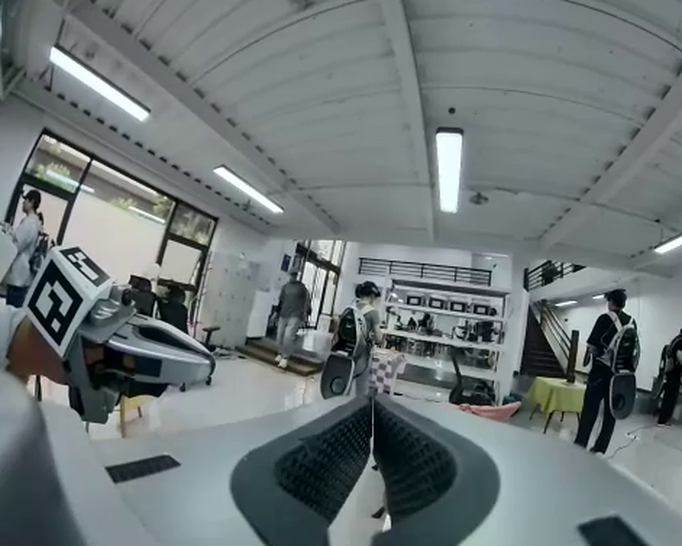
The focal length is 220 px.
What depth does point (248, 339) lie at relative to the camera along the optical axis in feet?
15.77

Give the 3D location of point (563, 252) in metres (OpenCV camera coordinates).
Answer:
(3.901, -0.440, 2.730)

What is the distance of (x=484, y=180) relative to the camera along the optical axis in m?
2.21

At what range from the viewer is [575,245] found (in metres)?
2.61

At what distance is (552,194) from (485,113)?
59.52 inches

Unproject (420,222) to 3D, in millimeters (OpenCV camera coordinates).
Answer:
(1413, -931, 3747)

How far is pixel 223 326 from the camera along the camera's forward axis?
414.5 cm

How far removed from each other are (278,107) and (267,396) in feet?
11.12

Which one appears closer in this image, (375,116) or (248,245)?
(375,116)

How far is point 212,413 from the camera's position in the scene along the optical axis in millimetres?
1947

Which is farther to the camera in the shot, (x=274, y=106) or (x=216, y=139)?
(x=216, y=139)

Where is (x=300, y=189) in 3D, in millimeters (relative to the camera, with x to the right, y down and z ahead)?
(-680, -1372, 3530)

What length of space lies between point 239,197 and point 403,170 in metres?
3.30

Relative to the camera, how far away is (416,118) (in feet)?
4.96

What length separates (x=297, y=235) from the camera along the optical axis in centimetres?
516.5

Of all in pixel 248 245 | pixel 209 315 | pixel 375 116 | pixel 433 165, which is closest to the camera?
pixel 375 116

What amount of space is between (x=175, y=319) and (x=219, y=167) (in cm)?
186.6

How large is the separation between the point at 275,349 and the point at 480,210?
14.982ft

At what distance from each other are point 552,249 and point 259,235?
247.53 inches

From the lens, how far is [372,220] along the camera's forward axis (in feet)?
13.70

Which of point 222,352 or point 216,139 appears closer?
point 216,139

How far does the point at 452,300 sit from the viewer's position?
3.16 metres

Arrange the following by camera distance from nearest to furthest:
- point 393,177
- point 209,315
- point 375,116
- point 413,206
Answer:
point 375,116 → point 393,177 → point 413,206 → point 209,315
